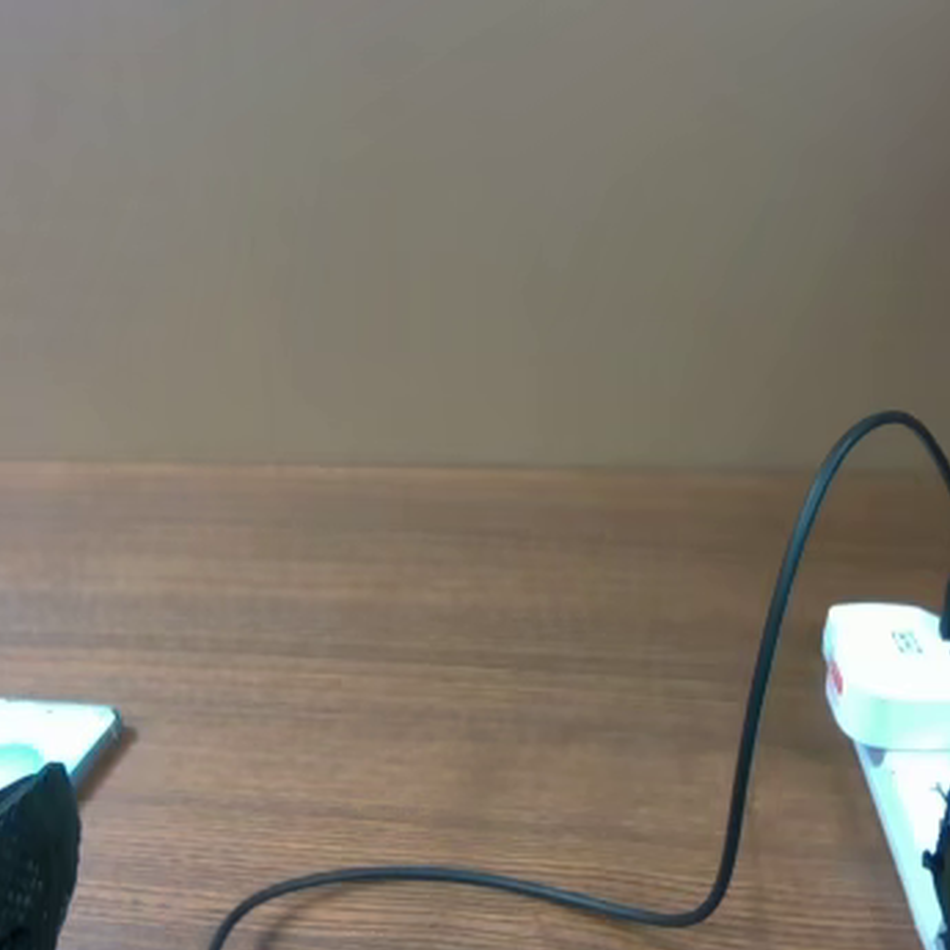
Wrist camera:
end effector tip to the phone at (17, 733) distance	14.1in
